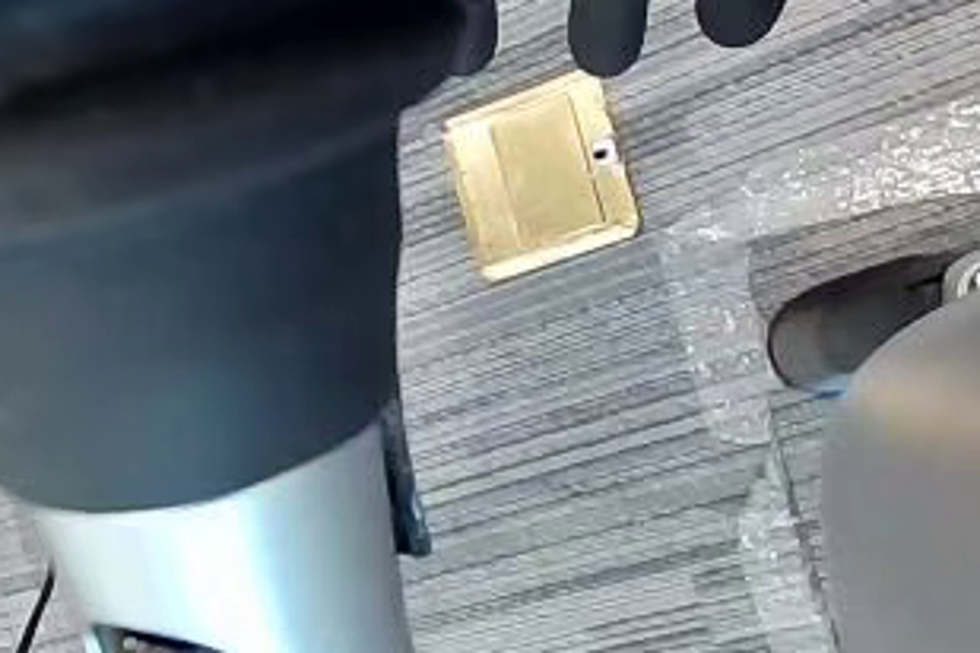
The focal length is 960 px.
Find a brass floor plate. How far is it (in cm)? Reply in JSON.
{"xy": [537, 182], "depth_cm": 61.2}
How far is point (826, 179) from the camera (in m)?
0.575
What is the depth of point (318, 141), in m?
0.056
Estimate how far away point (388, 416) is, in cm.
7.8
